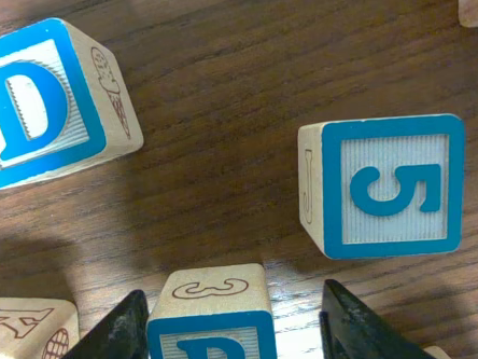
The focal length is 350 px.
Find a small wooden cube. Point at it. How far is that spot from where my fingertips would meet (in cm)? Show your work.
Where the fingertips would meet: pixel (225, 318), depth ≈ 9.5 cm
Small wooden cube: pixel (211, 328), depth ≈ 8.0 cm
Ahead = object depth − fingertip depth = 8.0 − 9.5 = -1.5 cm
Right of the fingertips ≈ -0.3 cm
Down from the fingertips ≈ -0.3 cm
Total distance = √(ahead² + right² + down²) = √((-1.5)² + (-0.3)² + (-0.3)²) = 1.6 cm
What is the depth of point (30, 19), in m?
0.102
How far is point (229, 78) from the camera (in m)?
0.102
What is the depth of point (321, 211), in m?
0.076
